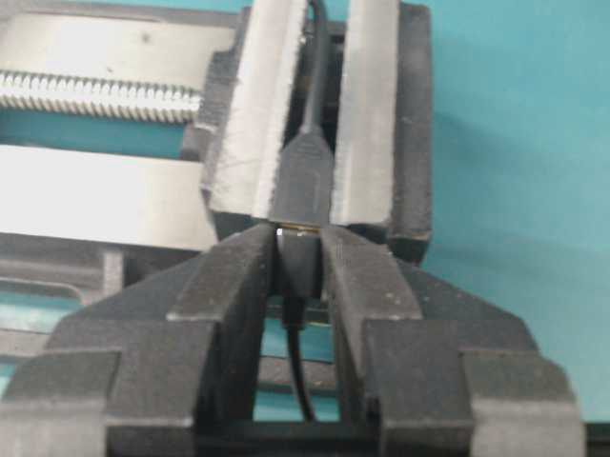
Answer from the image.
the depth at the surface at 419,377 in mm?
76 mm
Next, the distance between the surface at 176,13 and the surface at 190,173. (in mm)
92 mm
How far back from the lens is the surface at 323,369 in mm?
210 mm
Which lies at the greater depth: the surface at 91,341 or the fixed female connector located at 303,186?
the fixed female connector located at 303,186
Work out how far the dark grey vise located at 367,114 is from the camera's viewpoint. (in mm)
203 mm
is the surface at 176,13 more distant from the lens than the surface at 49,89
yes
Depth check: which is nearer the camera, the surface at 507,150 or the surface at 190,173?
the surface at 190,173
